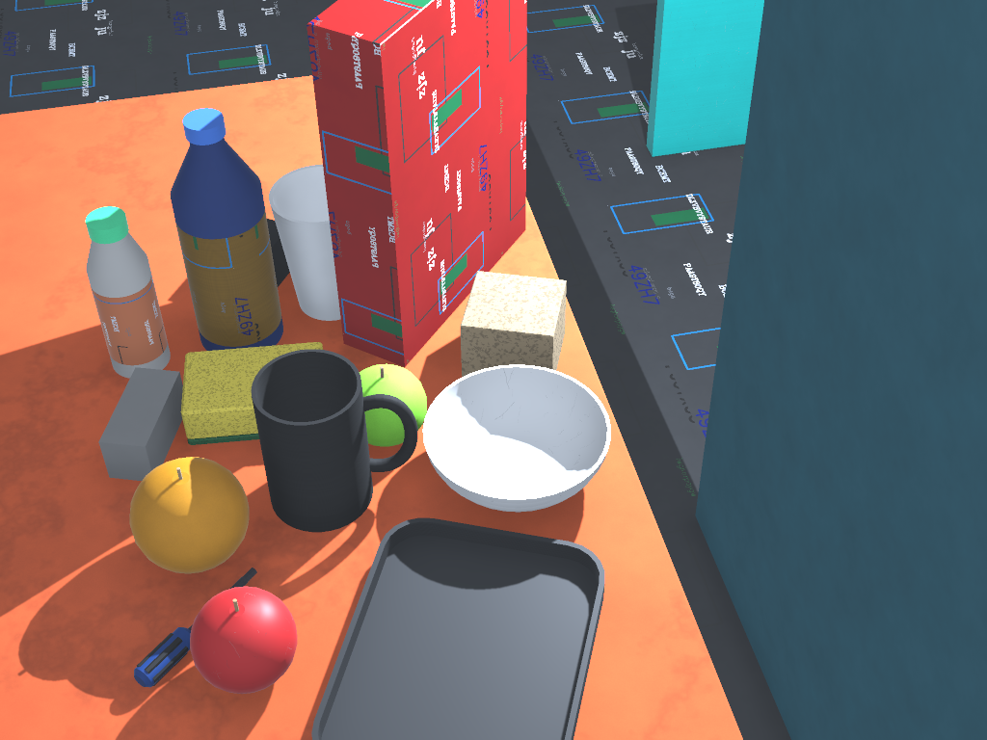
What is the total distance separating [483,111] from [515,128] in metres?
0.071

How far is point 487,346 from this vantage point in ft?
3.588

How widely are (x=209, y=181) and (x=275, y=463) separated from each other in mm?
225

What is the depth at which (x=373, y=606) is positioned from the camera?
0.957 m

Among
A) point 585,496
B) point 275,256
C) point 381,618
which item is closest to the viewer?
point 381,618

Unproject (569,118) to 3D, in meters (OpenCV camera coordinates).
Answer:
(0.161, -0.537, 2.951)

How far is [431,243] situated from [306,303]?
13.7 cm

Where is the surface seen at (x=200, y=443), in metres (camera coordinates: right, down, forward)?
(-0.228, 0.057, 1.073)

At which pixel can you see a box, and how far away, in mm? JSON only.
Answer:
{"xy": [513, 322], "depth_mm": 1086}

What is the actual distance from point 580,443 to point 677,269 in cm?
156.9

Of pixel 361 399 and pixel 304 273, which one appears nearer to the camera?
pixel 361 399

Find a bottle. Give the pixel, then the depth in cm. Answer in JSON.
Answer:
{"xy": [124, 294], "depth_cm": 107.0}

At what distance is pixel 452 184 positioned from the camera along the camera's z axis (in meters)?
1.101

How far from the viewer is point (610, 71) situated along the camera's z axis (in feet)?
10.119

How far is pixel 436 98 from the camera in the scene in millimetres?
1028

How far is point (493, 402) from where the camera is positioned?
42.42 inches

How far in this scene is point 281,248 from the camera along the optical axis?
1201mm

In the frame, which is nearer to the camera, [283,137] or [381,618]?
[381,618]

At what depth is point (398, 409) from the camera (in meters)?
0.977
